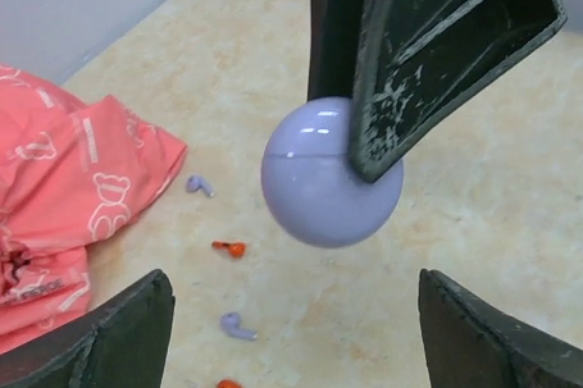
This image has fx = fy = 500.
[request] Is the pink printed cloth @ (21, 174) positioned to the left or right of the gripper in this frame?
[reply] left
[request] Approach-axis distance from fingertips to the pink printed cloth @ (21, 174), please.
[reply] 22.4 cm
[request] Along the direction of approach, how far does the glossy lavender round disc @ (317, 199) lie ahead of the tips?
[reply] 2.1 cm
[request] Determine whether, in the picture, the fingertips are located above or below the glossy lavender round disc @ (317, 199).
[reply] below
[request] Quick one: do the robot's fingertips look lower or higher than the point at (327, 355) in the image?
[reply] higher
